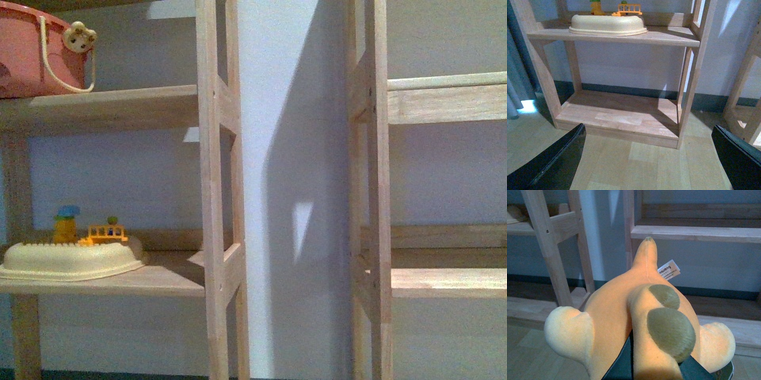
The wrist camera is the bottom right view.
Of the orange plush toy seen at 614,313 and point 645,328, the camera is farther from the orange plush toy seen at 614,313.
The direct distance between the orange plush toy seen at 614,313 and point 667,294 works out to 0.055 m.
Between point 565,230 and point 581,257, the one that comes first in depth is point 565,230.
